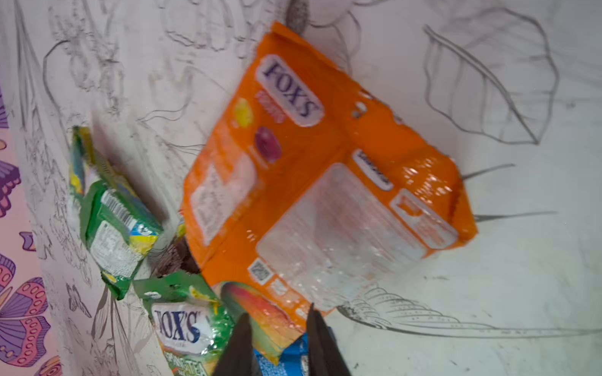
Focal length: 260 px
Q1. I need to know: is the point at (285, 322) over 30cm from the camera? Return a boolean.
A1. false

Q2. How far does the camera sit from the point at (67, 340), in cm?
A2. 49.7cm

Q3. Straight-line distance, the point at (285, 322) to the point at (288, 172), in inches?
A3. 3.2in

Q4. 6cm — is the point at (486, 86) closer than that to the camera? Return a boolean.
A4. false

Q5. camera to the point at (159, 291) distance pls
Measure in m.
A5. 0.216m

